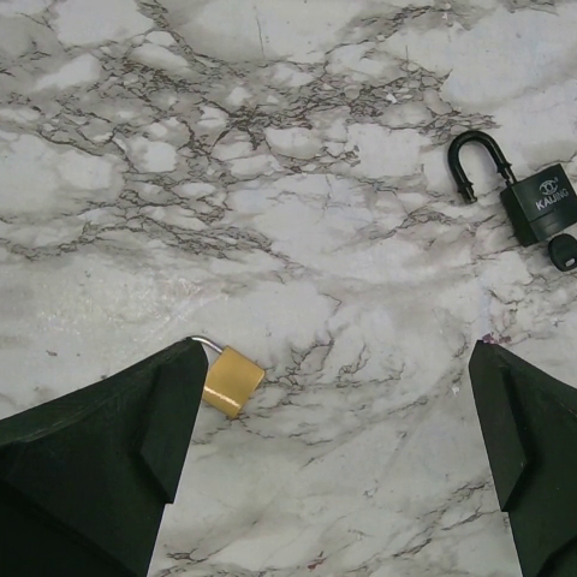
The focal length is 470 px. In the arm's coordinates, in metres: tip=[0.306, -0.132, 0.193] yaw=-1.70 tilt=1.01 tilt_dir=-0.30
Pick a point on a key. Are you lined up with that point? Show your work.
Key: pixel (561, 253)
Spot straight below the gripper: (280, 350)
Offset right in the picture ~ 0.210 m
Offset up in the picture ~ 0.074 m
Picture right, in the arm's axes = (cos(yaw), sin(yaw)) = (cos(-1.70), sin(-1.70)) = (-0.129, -0.992)
Picture up, in the arm's axes = (-sin(yaw), cos(yaw)) = (0.992, -0.129)
Move = offset right * picture right + offset up * picture up = 0.210 * (-0.129, -0.992) + 0.074 * (0.992, -0.129) = (0.046, -0.218) m
Target = tip + move = (0.306, -0.132) + (0.046, -0.218) = (0.352, -0.350) m
Length of the move = sqrt(0.046**2 + (-0.218)**2) = 0.223 m
Lined up (within 0.02 m)? 0.223 >= 0.02, so no
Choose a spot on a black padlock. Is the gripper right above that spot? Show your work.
Black padlock: pixel (546, 204)
Spot straight below the gripper: (280, 350)
Offset right in the picture ~ 0.192 m
Offset up in the picture ~ 0.108 m
Picture right, in the arm's axes = (cos(yaw), sin(yaw)) = (cos(-1.70), sin(-1.70)) = (-0.129, -0.992)
Picture up, in the arm's axes = (-sin(yaw), cos(yaw)) = (0.992, -0.129)
Move = offset right * picture right + offset up * picture up = 0.192 * (-0.129, -0.992) + 0.108 * (0.992, -0.129) = (0.082, -0.204) m
Target = tip + move = (0.306, -0.132) + (0.082, -0.204) = (0.388, -0.336) m
Length of the move = sqrt(0.082**2 + (-0.204)**2) = 0.220 m
Lined up (within 0.02 m)? 0.220 >= 0.02, so no
